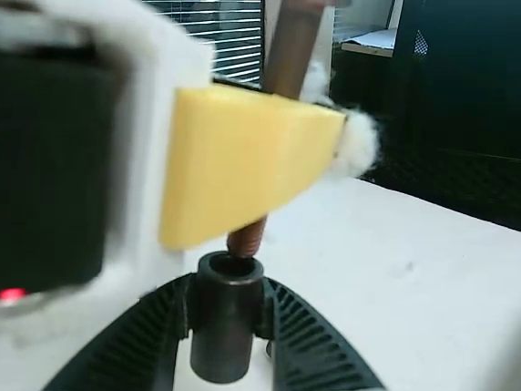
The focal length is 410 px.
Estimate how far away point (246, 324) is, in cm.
12.0
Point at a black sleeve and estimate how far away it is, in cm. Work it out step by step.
Pixel: (226, 313)
Endpoints: (210, 382), (234, 255)
Apparent span = sqrt((234 - 210)^2 + (382 - 255)^2) = 129 px
Physical span ≈ 4.0 cm
Depth = focal length * physical span / apparent span = 410 * 4.0 / 129 = 12.7 cm
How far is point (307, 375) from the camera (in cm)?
8.6
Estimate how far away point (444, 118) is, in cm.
70.6
